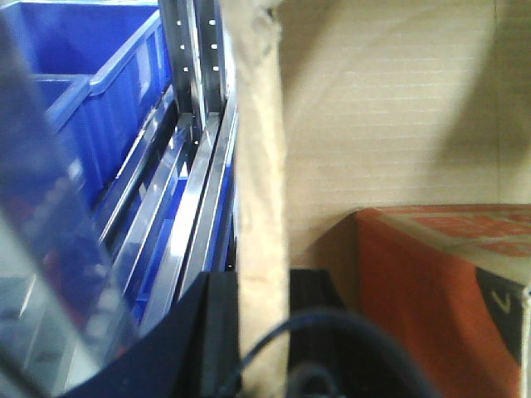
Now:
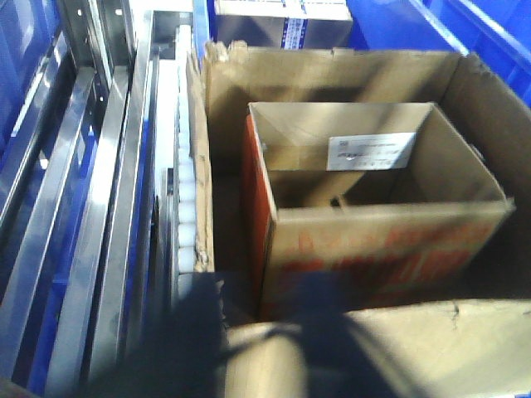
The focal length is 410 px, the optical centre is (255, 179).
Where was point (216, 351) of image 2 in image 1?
on the gripper
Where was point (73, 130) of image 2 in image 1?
[161, 173]
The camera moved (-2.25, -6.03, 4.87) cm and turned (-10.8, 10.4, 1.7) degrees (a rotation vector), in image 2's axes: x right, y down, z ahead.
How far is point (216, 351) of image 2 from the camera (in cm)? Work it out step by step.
Same point in image 1: it moves with the camera, so can't triangulate
Depth ≈ 8.4 cm
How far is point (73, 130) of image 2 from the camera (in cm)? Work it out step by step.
Same point in image 1: (161, 173)
Lens distortion: small
Corrected for the turn = (161, 173) rotated by (10.8, -10.4, -1.7) degrees = (74, 96)
Shift in y = 96 - 130 = -34 px
Pixels from centre = 96 - 179 = -83 px
Depth = (focal length · move down - pixels from centre · move ahead) / shift = (410 · (-6.03) - (-83) · 4.87) / (-34) = (-2472.3 - (-404.21)) / (-34) = -2068.09 / (-34) = 60.8 cm
